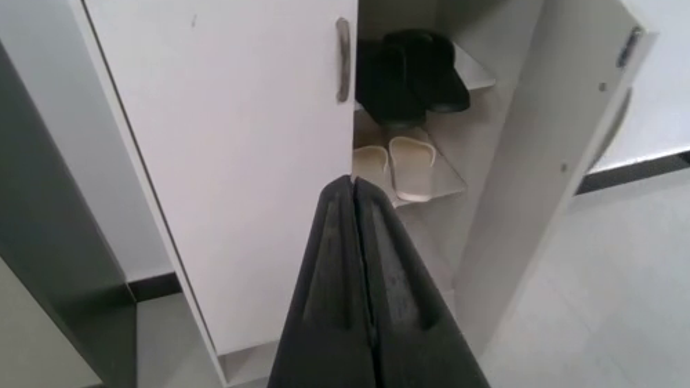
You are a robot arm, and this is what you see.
Check if pixel [76, 42] is closer to camera than pixel [162, 28]. Return a boolean. false
Give me the range from the camera to pixel [600, 224]. Report lengths in mm. Roughly is fine. 1212 millimeters
depth of pixel [596, 240] relative to pixel [152, 316], how much more
Report lengths in mm. Roughly is fine. 171 millimeters
Camera-wise, pixel [326, 156] or pixel [395, 134], which is closer? pixel [326, 156]
